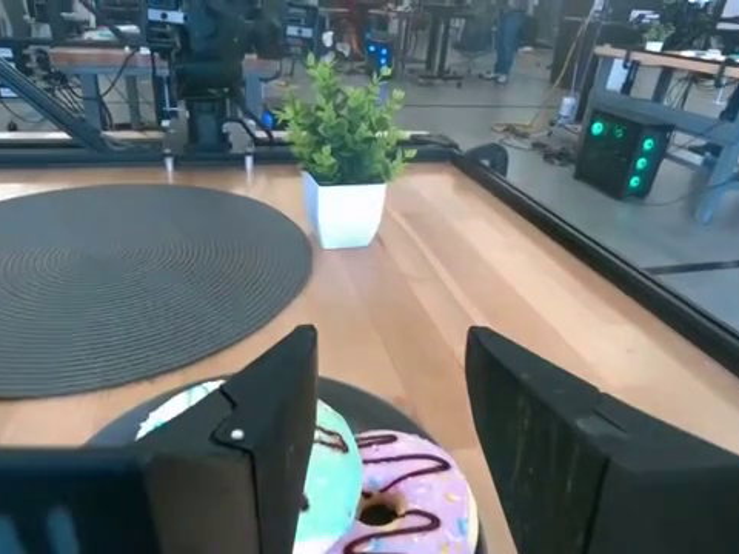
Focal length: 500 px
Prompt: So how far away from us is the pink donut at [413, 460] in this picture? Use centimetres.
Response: About 22.2 cm.

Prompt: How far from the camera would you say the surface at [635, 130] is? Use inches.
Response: About 122.8 in.

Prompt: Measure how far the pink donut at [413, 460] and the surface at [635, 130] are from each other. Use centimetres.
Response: About 345.0 cm.

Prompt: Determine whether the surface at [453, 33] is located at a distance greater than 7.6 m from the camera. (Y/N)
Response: N.

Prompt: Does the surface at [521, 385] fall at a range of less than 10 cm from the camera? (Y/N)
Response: Y.

